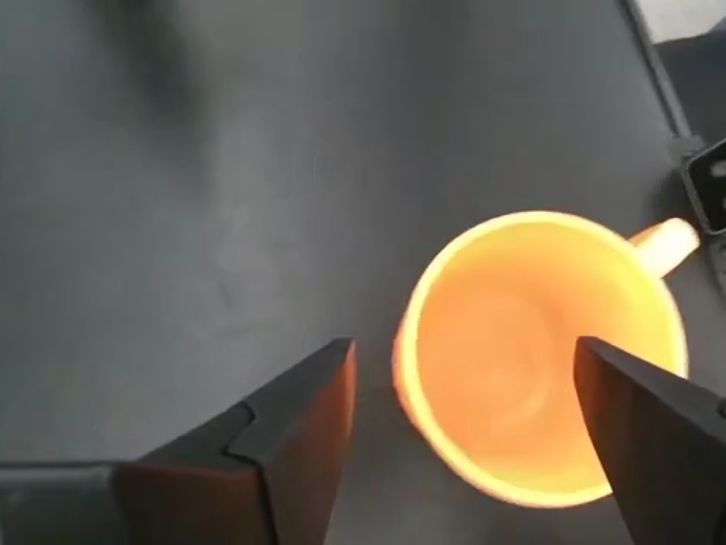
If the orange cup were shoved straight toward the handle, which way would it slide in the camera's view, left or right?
Right
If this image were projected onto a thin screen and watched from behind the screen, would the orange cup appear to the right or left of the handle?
Right
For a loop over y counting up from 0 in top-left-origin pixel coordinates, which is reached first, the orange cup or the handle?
The handle
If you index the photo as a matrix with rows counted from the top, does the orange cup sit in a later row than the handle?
Yes
